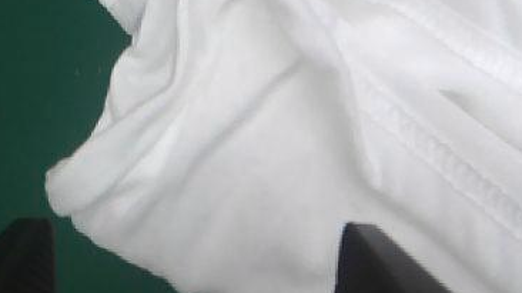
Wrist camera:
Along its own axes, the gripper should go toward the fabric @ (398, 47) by 6.2 centimetres right and 0.9 centimetres up.
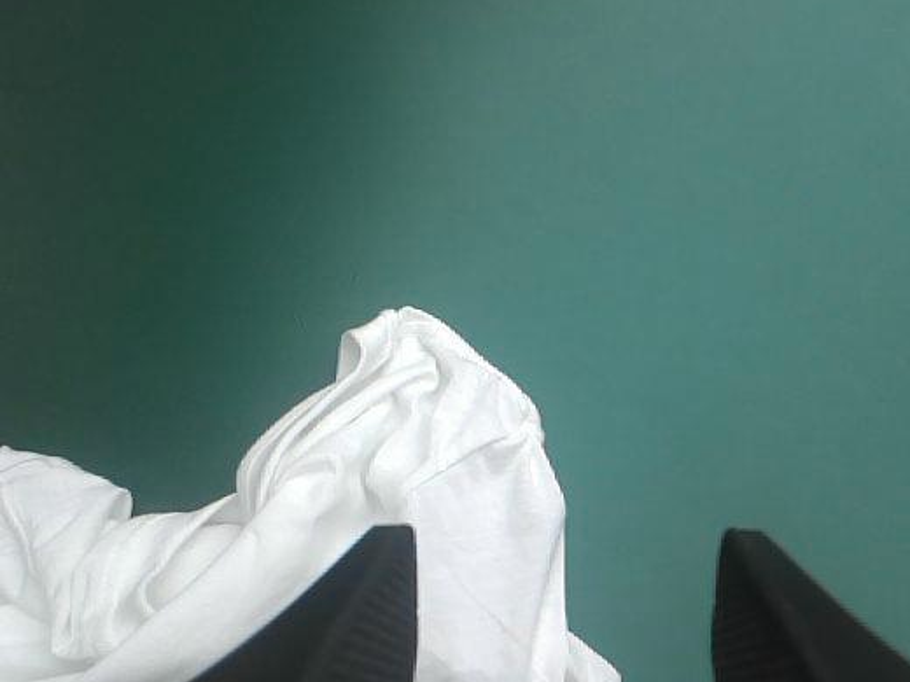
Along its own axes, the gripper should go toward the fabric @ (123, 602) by 19.2 centimetres left and 16.0 centimetres down.
